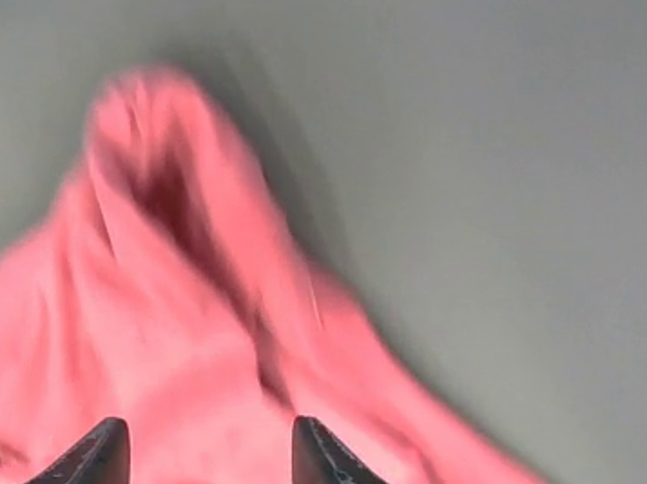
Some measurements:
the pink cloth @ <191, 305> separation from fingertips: 8.3 centimeters
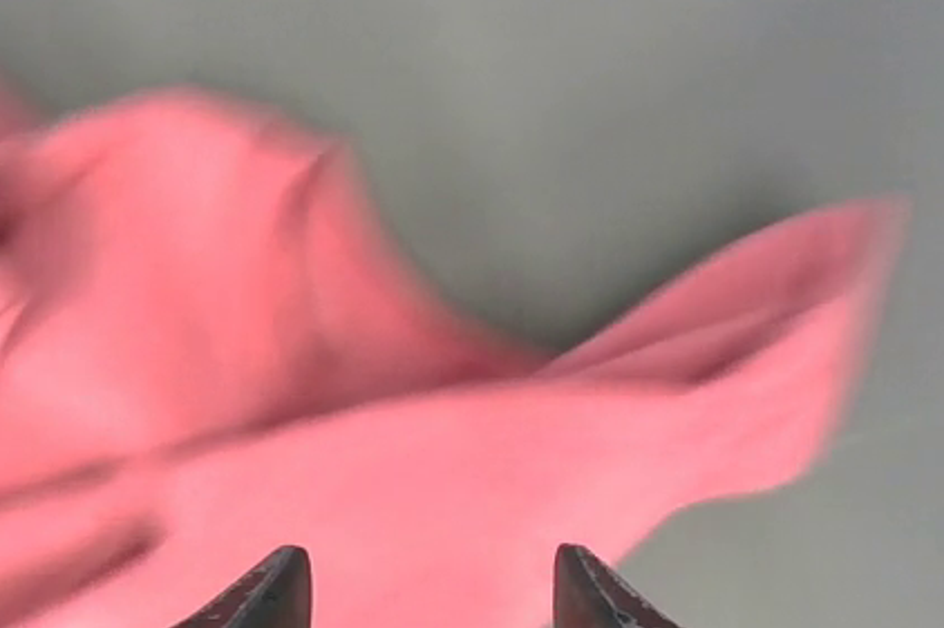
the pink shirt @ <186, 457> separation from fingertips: 15.5 centimeters
